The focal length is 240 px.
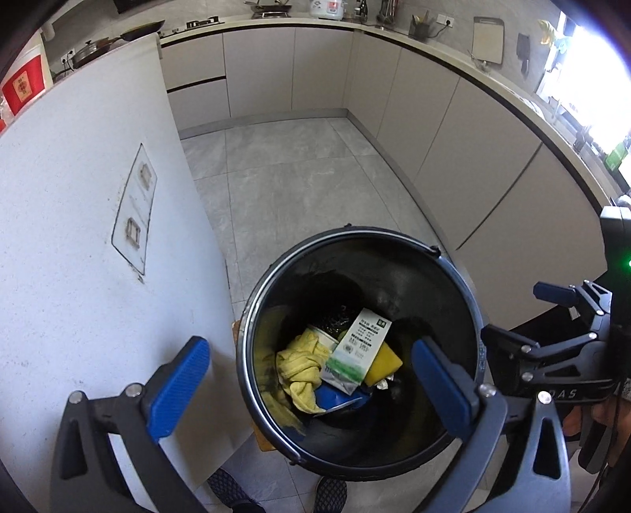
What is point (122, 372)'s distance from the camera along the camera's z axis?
0.144 m

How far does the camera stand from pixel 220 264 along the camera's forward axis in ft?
2.679

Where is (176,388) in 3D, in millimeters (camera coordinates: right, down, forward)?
(-50, 45, 73)

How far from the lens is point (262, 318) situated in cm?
20.7

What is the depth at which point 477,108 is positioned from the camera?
22.44 inches

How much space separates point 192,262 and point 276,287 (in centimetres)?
32.8

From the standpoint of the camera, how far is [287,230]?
1.045 meters

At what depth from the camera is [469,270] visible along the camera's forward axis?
901 mm

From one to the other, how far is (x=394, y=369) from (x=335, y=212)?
0.894m

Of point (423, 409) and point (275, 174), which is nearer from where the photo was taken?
point (423, 409)

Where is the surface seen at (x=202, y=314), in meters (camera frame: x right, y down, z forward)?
(-0.217, 0.091, 0.457)

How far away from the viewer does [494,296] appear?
2.543 feet

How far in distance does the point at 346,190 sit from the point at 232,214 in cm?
58.2

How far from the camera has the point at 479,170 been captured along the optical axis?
690 mm

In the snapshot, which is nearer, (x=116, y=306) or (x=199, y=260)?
(x=116, y=306)

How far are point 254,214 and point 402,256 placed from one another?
3.044 feet

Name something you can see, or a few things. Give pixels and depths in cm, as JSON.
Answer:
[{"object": "milk carton", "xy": [356, 347], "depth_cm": 31.3}]

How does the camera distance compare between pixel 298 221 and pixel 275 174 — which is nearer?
pixel 298 221
